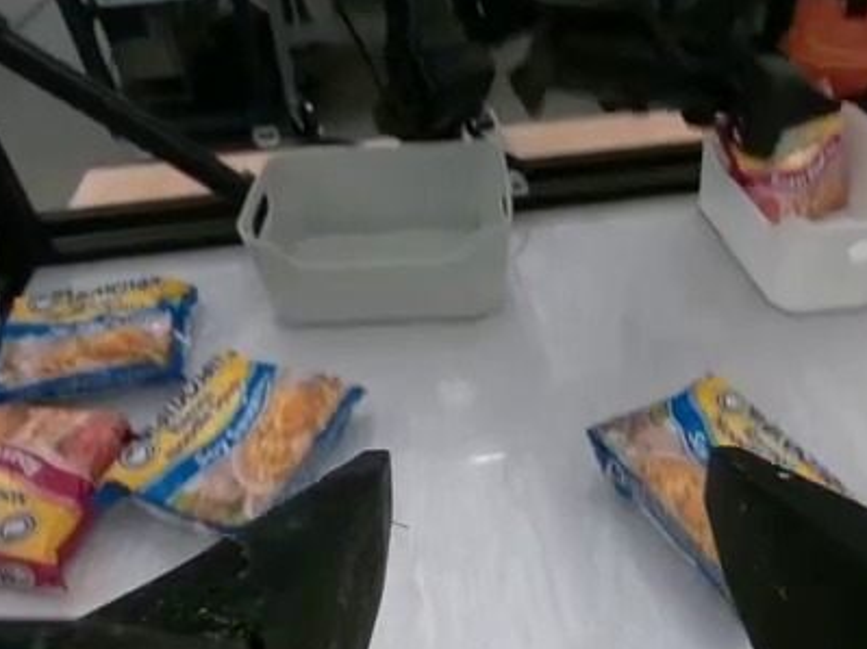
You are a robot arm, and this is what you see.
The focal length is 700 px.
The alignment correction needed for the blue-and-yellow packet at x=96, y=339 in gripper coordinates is 26.8 centimeters left and 9.9 centimeters down.
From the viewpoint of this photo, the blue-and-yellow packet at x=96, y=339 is 46.8 centimeters away.
